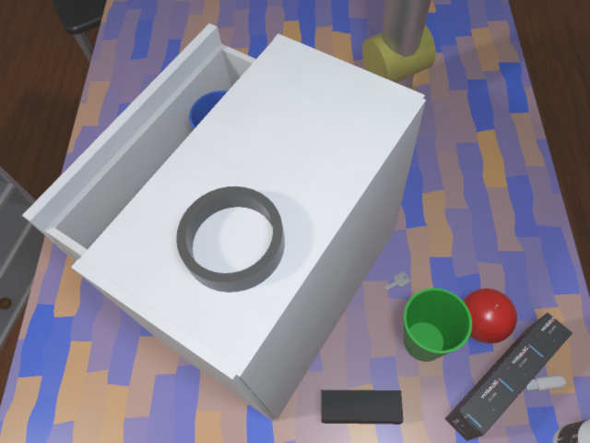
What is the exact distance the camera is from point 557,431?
636 millimetres

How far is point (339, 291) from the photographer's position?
61.5 cm

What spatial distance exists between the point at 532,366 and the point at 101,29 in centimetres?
99.2

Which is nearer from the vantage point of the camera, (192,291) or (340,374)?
(192,291)

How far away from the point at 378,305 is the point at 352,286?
0.07 metres

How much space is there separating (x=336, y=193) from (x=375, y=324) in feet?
1.01

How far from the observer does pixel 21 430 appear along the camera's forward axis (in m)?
0.69

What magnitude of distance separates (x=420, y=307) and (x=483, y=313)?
0.257 ft

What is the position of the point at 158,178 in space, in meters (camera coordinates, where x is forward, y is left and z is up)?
(0.497, 0.135, 0.042)

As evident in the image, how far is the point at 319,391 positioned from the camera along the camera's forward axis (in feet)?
2.24

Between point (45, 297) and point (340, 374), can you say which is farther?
point (45, 297)

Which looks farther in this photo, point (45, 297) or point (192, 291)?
point (45, 297)

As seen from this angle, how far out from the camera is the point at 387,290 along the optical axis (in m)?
0.74

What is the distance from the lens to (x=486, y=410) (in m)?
0.58

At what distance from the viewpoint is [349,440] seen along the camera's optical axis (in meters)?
0.65

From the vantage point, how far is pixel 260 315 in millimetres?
425

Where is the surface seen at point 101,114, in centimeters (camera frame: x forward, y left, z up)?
(93.5, 35.8, 19.7)
